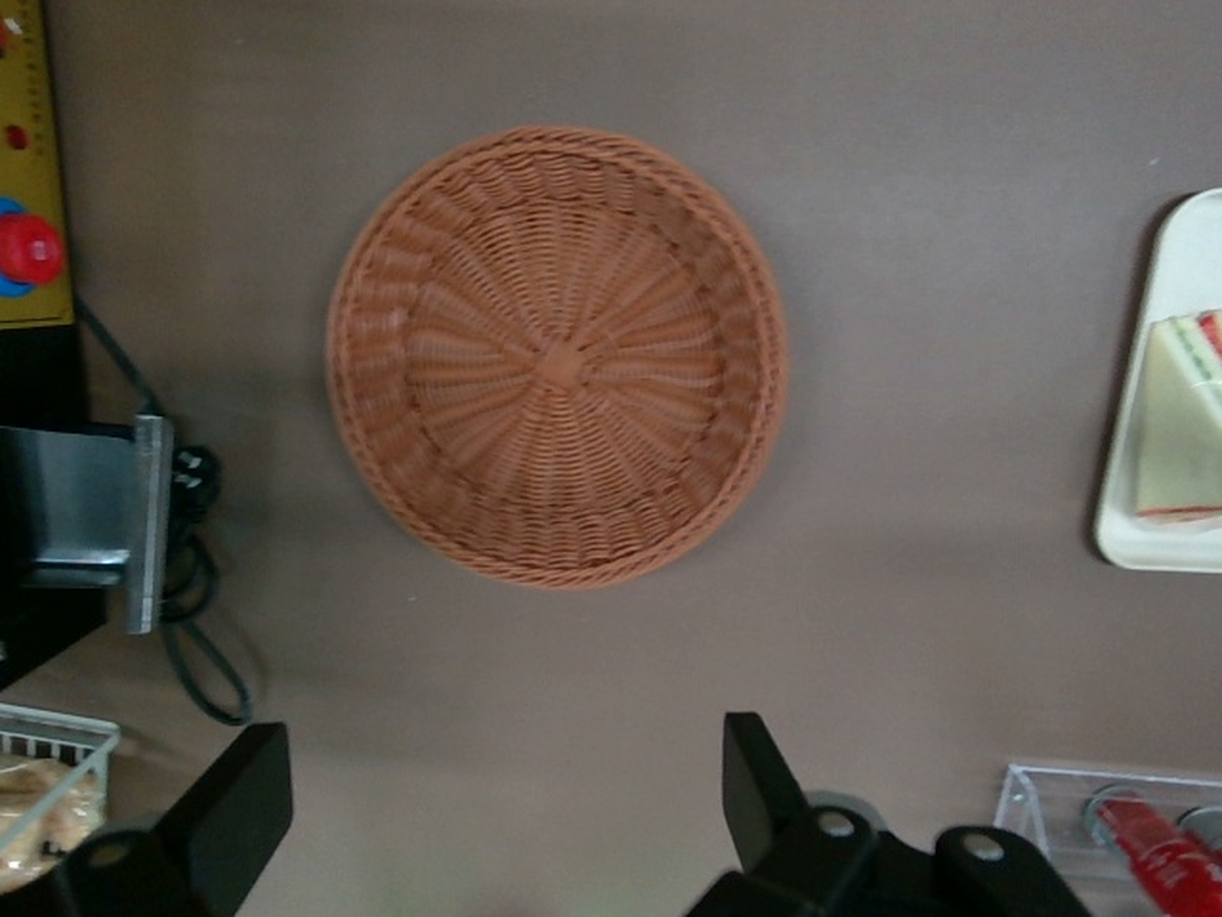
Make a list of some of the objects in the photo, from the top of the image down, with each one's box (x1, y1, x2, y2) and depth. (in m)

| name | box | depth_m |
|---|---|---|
| round wicker basket | [328, 126, 787, 588] | 0.511 |
| clear plastic tray | [1096, 189, 1222, 573] | 0.496 |
| metal bracket | [0, 415, 174, 634] | 0.491 |
| white plastic basket | [0, 703, 120, 850] | 0.586 |
| clear plastic tray | [995, 764, 1222, 917] | 0.608 |
| red can | [1085, 785, 1222, 917] | 0.525 |

